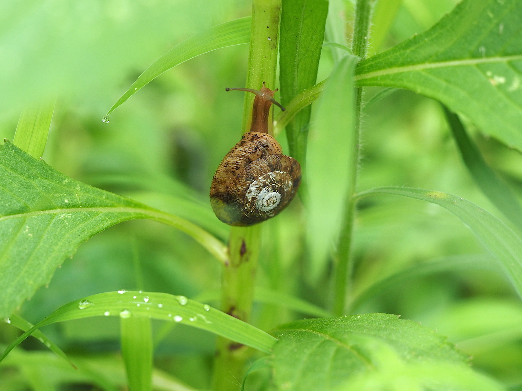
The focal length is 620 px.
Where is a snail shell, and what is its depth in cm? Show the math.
Pixel: (254, 181)
Edges: (222, 221), (280, 146)
Size in pixels = sqrt((280 - 222)^2 + (221 - 146)^2) = 95 px
Actual size: about 1.8 cm
Depth = focal length * actual size / size in pixels = 620 * 1.8 / 95 = 11.7 cm
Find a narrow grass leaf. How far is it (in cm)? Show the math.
Pixel: (330, 162)
Edges: (315, 278), (345, 56)
Size in pixels = sqrt((345 - 315)^2 + (278 - 56)^2) = 224 px
Actual size: about 3.2 cm
Depth = focal length * actual size / size in pixels = 620 * 3.2 / 224 = 8.9 cm
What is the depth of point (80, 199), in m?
0.111
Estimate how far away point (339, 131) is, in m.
0.089
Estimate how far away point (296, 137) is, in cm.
12.1
